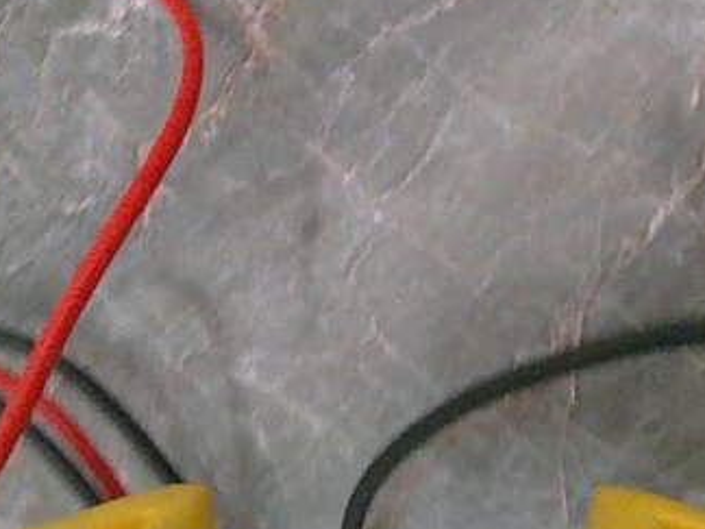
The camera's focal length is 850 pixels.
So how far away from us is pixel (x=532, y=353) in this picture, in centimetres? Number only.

12.2

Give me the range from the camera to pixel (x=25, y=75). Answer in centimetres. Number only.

15.5

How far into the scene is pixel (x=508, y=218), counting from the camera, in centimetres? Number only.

12.1

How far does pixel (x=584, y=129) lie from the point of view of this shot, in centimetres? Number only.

11.5

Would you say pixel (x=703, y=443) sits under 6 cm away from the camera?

No

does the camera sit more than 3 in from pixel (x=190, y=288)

Yes

